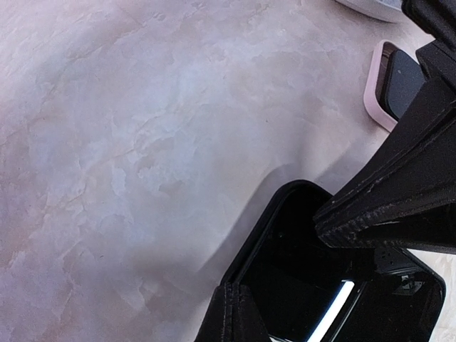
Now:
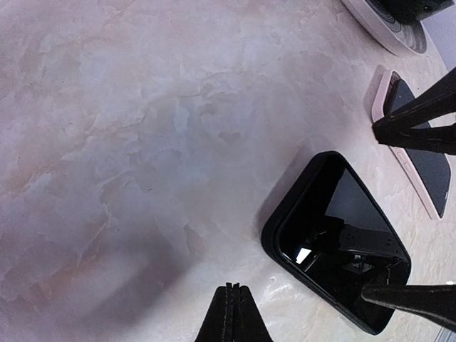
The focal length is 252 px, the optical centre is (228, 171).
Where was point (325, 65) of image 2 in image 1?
[288, 63]
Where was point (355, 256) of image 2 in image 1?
moved
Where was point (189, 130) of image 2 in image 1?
[128, 191]
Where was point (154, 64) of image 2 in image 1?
[87, 130]
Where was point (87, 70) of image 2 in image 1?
[34, 153]
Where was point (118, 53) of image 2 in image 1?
[56, 129]
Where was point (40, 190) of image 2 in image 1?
[20, 265]
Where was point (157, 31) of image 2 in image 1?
[87, 94]
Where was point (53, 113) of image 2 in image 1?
[17, 198]
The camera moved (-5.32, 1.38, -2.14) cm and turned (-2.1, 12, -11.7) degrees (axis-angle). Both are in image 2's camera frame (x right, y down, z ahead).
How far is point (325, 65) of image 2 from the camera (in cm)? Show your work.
Match in image 1: (288, 63)
Lens distortion: too large to triangulate
Depth ≈ 17.2 cm
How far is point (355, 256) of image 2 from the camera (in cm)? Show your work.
Match in image 1: it moved, so can't triangulate
Depth ≈ 14.4 cm
